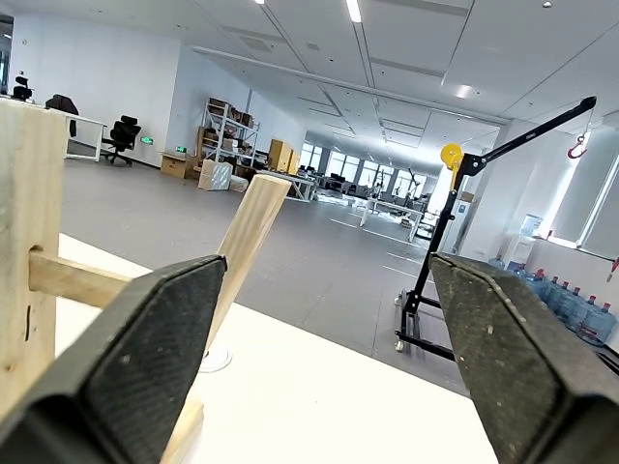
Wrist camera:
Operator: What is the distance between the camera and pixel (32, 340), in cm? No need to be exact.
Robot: ~17 centimeters.
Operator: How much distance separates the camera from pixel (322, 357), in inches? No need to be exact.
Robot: ~16 inches.
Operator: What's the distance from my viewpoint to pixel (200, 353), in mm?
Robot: ~86 millimeters.
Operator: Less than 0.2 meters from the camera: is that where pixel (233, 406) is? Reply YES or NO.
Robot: NO.
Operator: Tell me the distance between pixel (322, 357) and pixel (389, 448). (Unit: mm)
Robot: ~141 millimeters.
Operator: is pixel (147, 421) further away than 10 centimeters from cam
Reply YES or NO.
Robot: NO.
